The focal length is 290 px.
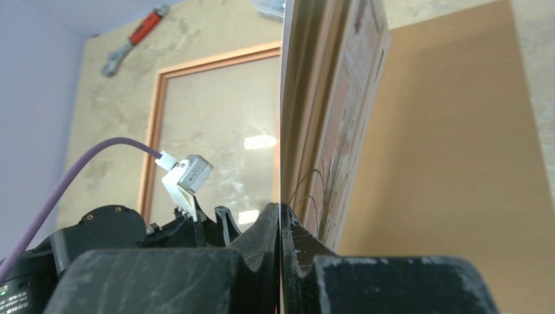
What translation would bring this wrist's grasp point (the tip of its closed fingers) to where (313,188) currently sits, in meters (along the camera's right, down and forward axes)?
(0.020, -0.010, 0.018)

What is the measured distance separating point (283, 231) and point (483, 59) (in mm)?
431

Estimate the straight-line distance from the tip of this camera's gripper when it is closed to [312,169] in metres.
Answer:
0.031

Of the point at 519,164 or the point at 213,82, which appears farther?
the point at 213,82

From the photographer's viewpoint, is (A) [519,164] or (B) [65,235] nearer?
(B) [65,235]

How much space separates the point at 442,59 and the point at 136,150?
0.636 metres

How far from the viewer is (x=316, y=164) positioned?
0.164m

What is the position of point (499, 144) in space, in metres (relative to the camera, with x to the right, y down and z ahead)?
(0.279, -0.022, 0.363)

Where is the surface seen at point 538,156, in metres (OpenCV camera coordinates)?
(0.313, -0.005, 0.343)

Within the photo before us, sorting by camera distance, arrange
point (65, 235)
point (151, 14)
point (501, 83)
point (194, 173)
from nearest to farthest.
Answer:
point (65, 235)
point (194, 173)
point (501, 83)
point (151, 14)

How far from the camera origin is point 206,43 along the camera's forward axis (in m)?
0.623

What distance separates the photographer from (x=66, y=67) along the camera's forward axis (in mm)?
804

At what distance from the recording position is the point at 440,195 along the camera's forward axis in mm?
380

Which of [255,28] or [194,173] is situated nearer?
[194,173]

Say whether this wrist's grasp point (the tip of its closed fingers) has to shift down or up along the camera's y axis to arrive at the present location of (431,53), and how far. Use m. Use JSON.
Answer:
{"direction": "up", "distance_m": 0.185}

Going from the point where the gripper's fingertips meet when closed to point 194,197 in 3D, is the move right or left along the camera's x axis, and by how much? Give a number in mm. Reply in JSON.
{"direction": "left", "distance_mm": 103}

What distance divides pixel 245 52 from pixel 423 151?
0.374m

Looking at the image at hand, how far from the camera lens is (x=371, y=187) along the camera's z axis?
420 mm

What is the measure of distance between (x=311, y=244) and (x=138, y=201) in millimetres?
628

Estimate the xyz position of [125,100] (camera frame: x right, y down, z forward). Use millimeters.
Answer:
(-392, -152, 706)

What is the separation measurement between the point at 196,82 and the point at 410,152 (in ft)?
1.486

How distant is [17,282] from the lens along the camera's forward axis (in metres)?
0.249

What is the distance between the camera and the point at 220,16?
0.619 meters

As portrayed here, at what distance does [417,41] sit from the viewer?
1.413 ft

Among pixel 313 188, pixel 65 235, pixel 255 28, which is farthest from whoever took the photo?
pixel 255 28

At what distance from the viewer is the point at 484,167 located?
36.5 cm

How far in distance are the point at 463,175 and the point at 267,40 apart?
0.412 m
